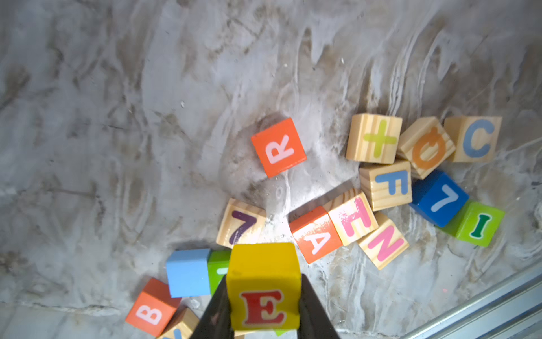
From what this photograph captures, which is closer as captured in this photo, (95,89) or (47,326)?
(95,89)

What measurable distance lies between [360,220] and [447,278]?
0.11 meters

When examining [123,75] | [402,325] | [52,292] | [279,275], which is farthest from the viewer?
[402,325]

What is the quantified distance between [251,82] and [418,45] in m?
0.12

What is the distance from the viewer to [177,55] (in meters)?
0.13

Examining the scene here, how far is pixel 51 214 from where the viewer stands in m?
0.14

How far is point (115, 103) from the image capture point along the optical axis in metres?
0.13

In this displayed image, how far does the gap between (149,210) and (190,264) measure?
0.05m

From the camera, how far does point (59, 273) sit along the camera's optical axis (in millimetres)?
152

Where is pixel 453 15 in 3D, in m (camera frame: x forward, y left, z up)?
(0.132, -0.128, 0.104)

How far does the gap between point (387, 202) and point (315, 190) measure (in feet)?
0.17

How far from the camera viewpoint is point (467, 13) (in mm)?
132

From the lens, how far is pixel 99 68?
127mm

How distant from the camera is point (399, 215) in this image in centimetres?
15.8

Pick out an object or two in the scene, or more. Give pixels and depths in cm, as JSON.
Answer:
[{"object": "block", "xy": [315, 238], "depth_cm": 14.1}]

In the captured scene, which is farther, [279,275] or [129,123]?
[129,123]

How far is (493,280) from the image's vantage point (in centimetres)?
17.5

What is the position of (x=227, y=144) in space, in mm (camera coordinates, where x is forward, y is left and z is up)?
(140, 30, 22)
